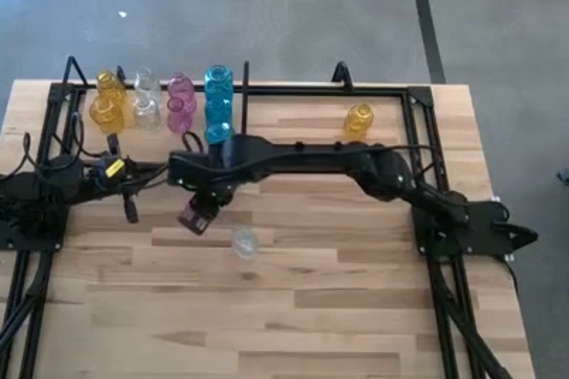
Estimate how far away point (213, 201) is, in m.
0.858
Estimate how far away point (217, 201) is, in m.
0.853
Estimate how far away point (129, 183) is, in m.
0.884
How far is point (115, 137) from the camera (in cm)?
90.2
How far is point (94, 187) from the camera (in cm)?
86.3
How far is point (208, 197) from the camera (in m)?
0.852
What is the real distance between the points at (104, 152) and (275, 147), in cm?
33.0
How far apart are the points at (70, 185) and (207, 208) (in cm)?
25.6
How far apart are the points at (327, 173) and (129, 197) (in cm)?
39.6
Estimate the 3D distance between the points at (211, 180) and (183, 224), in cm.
14.4
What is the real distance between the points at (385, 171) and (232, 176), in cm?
25.6
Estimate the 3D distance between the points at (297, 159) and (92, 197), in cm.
41.4
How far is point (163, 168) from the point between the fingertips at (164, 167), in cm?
0.8
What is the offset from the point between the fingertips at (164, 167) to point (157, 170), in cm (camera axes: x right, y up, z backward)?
-1.3, -0.6, 1.2
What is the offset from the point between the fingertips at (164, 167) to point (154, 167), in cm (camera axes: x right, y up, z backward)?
-1.8, 0.0, 1.2
